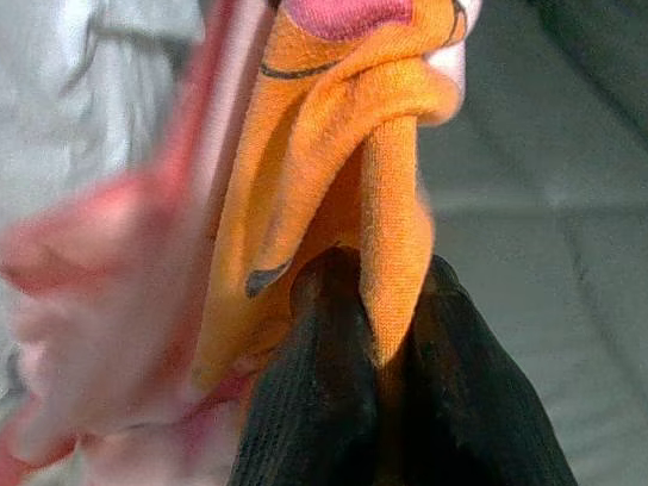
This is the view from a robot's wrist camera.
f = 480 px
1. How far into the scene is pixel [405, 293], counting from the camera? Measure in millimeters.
67 mm
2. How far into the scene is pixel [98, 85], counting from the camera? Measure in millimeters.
571 mm
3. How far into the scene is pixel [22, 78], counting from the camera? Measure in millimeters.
497 mm
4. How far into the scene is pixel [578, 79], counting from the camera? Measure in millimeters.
813 mm
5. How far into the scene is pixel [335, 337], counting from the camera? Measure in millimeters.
63 mm
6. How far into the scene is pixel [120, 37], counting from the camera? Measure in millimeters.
556 mm
